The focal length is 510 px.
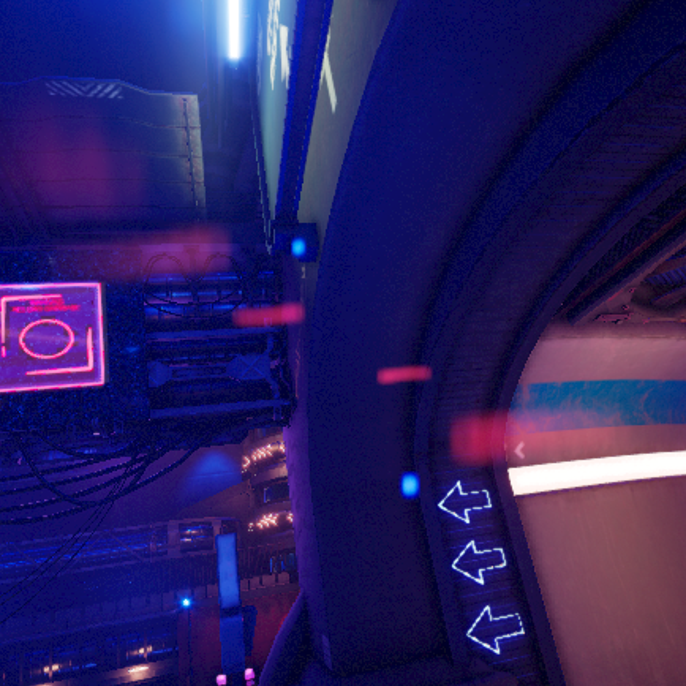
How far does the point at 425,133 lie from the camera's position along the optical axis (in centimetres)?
705

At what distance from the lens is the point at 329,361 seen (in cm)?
1136

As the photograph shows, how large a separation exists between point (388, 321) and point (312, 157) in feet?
12.2

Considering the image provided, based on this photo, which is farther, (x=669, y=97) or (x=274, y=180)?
(x=274, y=180)

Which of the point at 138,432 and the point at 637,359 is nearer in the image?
the point at 138,432

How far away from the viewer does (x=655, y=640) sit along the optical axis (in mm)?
13129

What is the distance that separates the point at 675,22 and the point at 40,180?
1221 centimetres

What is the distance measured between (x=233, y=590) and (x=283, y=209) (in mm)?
6227

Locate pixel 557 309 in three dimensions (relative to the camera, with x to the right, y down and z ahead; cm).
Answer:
(452, -71, 1068)

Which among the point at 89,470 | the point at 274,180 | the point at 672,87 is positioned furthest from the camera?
the point at 89,470

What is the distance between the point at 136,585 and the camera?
100 ft

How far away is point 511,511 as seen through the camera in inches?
495

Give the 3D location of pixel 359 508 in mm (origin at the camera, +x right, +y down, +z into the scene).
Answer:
(394, 4004, 12163)

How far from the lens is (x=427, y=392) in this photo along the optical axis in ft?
38.6

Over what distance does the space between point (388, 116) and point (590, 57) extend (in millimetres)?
2461

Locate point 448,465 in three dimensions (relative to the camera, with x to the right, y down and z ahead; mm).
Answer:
(2691, 3160, 12927)

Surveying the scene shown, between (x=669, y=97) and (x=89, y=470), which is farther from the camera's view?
(x=89, y=470)

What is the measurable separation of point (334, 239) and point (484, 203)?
8.60 feet

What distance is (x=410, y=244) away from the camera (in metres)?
9.40

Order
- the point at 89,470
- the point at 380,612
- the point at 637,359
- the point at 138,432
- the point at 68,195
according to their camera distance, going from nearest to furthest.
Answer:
the point at 380,612 → the point at 68,195 → the point at 138,432 → the point at 637,359 → the point at 89,470

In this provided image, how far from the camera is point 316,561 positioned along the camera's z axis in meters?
11.9

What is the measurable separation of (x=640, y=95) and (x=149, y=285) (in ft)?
40.1

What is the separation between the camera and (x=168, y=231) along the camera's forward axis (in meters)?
13.4
